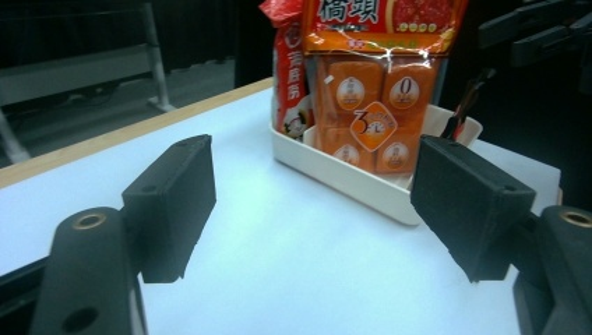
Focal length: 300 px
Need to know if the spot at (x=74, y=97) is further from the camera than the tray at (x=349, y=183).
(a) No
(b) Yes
b
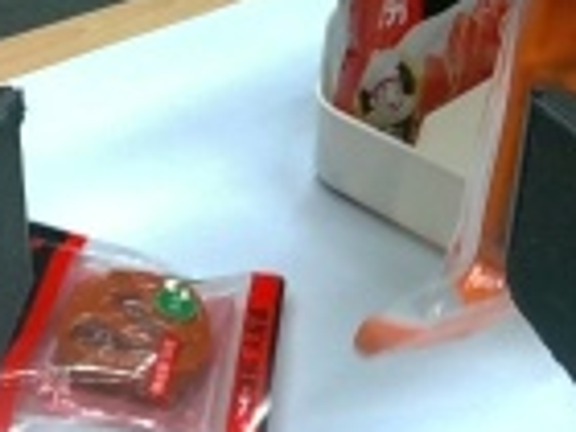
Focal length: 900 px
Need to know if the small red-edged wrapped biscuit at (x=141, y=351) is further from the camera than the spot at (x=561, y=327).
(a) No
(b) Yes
b
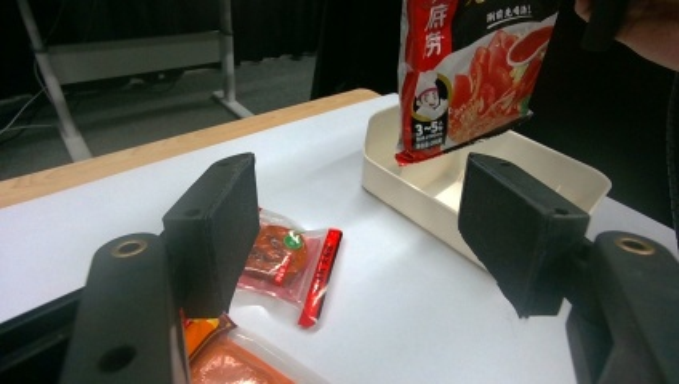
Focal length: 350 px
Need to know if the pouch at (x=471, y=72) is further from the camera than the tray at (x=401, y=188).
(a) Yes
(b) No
b
